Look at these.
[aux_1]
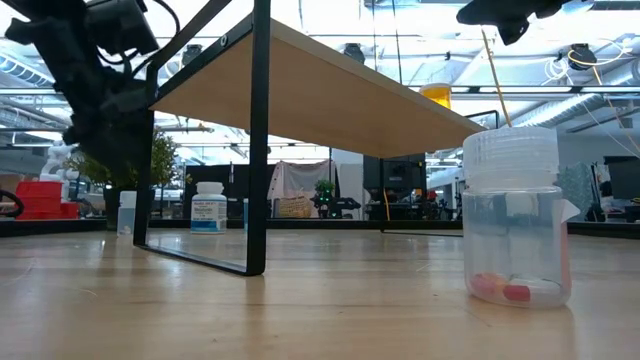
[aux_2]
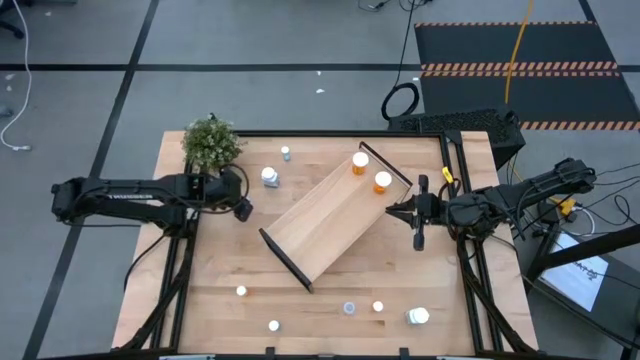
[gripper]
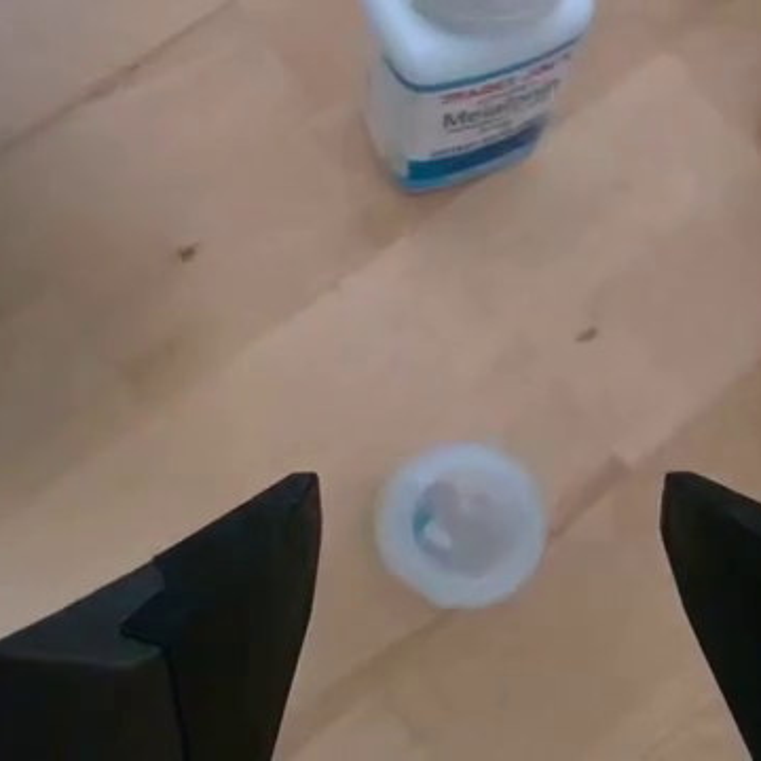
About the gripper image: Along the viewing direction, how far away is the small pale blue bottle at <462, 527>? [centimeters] 18.8
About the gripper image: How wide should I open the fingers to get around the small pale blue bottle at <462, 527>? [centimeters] 4.7
